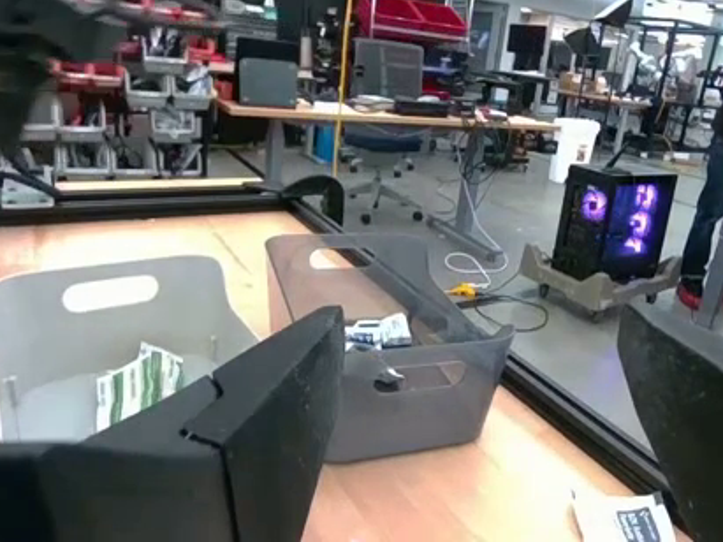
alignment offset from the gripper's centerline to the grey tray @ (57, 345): Left 10.4 inches, down 6.1 inches.
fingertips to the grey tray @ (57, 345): 15.2 inches.
